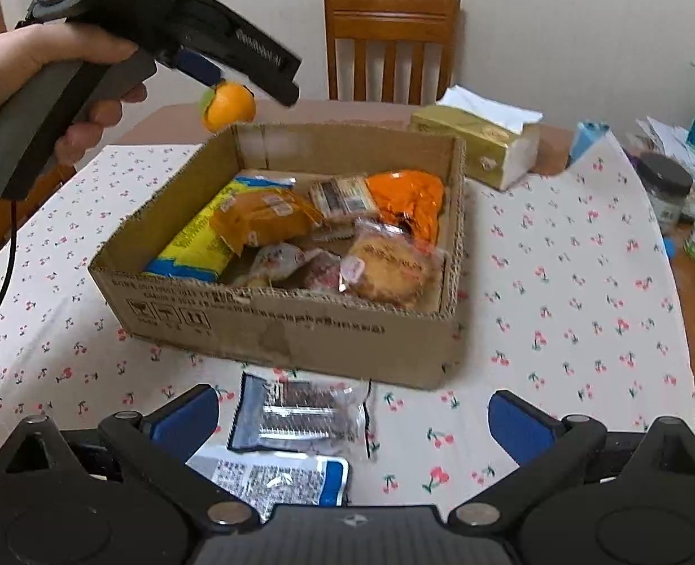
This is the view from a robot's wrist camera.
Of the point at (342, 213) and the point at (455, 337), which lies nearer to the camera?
The point at (455, 337)
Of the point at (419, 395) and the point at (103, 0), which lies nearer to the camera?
The point at (103, 0)
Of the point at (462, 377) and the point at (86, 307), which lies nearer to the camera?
The point at (462, 377)
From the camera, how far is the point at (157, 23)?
Approximately 7 inches
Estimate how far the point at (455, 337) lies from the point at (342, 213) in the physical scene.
Approximately 6 inches
